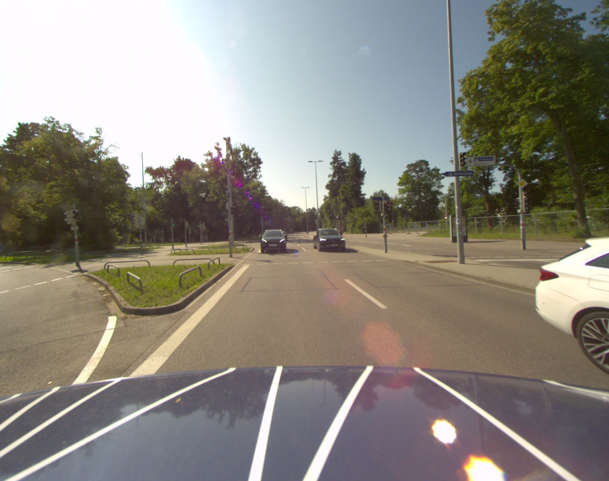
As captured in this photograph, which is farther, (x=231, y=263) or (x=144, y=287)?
(x=231, y=263)

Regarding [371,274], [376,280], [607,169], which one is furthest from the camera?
[607,169]

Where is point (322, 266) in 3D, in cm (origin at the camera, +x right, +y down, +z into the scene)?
(74, 115, 1215)

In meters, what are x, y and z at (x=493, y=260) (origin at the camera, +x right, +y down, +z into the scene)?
(2.96, 0.31, 4.58)

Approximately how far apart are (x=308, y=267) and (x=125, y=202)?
31932 mm

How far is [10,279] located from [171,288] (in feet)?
32.7

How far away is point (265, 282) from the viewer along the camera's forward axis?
8.65 m

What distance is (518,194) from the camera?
3140cm

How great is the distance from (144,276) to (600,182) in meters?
30.9

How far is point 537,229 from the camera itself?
25211 millimetres

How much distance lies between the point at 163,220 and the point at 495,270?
6180 cm

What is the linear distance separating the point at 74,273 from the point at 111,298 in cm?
804

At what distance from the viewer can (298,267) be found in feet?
39.4

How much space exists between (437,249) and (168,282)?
714 inches

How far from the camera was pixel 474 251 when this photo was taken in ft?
61.1

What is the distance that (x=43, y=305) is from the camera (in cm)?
617

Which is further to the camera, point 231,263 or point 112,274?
point 231,263

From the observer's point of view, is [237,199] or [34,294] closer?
[34,294]

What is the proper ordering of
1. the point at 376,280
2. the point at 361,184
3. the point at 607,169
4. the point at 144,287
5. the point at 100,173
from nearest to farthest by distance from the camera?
the point at 144,287 → the point at 376,280 → the point at 607,169 → the point at 100,173 → the point at 361,184

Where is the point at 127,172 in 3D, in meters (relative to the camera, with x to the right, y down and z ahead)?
(-22.64, -8.65, 31.60)

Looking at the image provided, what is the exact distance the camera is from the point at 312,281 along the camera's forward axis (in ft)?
28.8

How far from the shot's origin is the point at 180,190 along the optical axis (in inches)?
2474

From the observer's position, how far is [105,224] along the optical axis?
30126 mm
